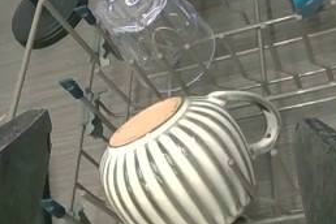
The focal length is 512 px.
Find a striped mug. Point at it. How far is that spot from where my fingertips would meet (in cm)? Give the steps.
Where the fingertips would meet: pixel (169, 131), depth ≈ 14.9 cm
Striped mug: pixel (177, 168), depth ≈ 29.9 cm
Ahead = object depth - fingertip depth = 29.9 - 14.9 = 15.0 cm
Right of the fingertips ≈ 0.2 cm
Down from the fingertips ≈ 4.0 cm
Distance = sqrt(ahead^2 + right^2 + down^2) = sqrt(15.0^2 + 0.2^2 + 4.0^2) = 15.5 cm
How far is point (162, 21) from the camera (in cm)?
40.4
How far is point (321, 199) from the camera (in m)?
0.122
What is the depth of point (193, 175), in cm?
30.0
